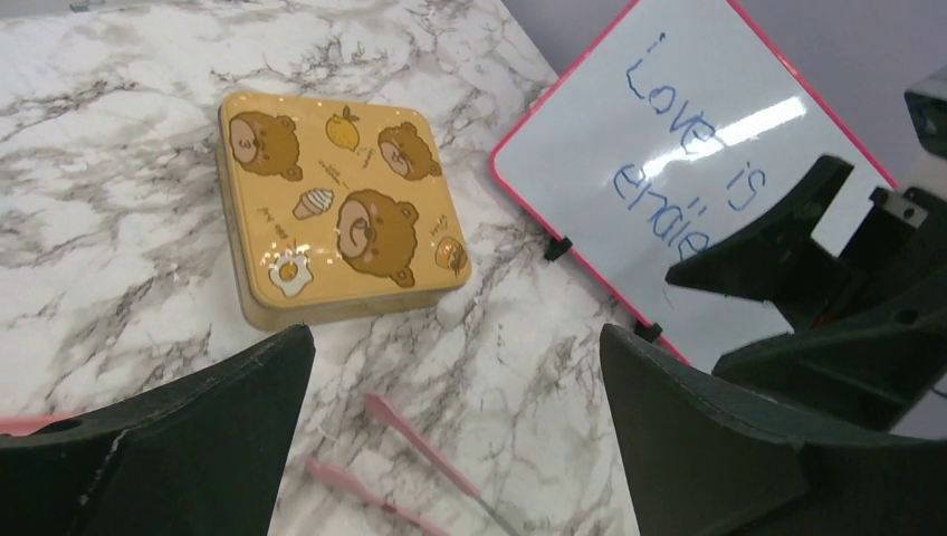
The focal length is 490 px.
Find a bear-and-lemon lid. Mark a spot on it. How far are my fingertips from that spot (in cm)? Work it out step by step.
Where the fingertips would meet: pixel (454, 335), depth ≈ 14.9 cm
Bear-and-lemon lid: pixel (343, 206), depth ≈ 38.7 cm
Forward = object depth - fingertip depth = 38.7 - 14.9 = 23.8 cm
Right of the fingertips ≈ -10.1 cm
Down from the fingertips ≈ -7.3 cm
Distance = √(forward² + right² + down²) = √(23.8² + (-10.1)² + (-7.3)²) = 26.9 cm
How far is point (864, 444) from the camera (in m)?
0.050
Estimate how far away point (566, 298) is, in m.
0.562
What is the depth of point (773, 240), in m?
0.304
